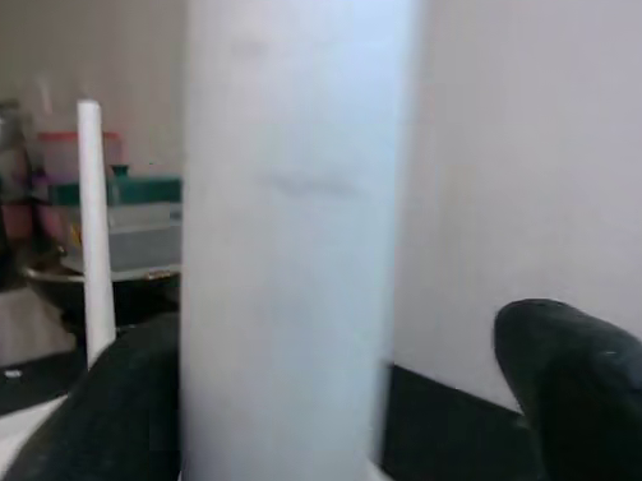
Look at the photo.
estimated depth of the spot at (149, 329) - 77 millimetres
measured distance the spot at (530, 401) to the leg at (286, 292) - 44 millimetres
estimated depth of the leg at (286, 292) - 67 millimetres
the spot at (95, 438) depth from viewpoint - 59 millimetres
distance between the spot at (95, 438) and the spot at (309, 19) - 55 millimetres
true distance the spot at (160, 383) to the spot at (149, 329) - 10 millimetres
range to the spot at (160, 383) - 70 millimetres
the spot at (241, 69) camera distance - 67 millimetres
